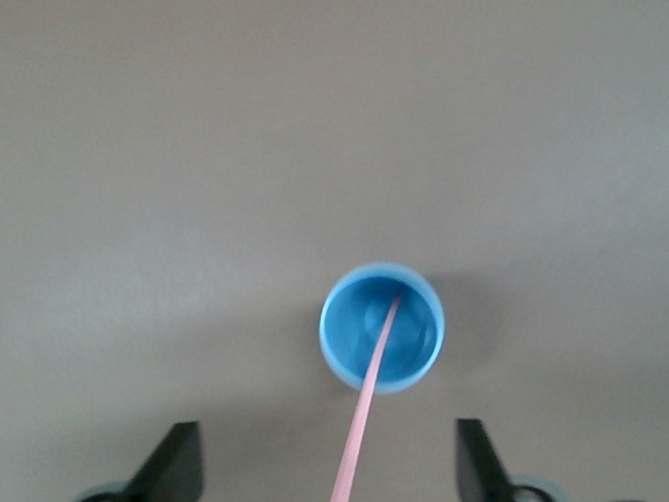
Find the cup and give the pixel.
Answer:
(375,327)

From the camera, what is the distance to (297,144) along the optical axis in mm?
467

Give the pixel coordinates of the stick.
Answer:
(362, 427)

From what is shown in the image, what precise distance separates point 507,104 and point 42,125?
43.0 centimetres

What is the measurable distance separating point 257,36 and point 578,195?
313 millimetres

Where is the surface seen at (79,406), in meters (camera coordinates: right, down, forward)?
(-0.229, 0.140, 0.486)

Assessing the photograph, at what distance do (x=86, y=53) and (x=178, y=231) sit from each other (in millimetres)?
198

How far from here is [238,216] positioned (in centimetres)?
47.2

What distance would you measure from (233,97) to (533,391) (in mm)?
361

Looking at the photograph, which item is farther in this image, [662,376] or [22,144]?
[22,144]

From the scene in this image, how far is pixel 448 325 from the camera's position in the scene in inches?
16.87

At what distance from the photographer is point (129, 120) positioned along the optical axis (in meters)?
0.494

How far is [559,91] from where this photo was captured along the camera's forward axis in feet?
1.399

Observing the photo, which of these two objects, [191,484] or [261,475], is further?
[261,475]

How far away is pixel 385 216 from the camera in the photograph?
447 millimetres

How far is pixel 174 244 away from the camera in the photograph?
477 mm

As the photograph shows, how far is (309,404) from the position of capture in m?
0.445

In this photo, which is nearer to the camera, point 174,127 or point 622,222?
point 622,222

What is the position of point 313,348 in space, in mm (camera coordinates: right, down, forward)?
(-17, 83, 447)
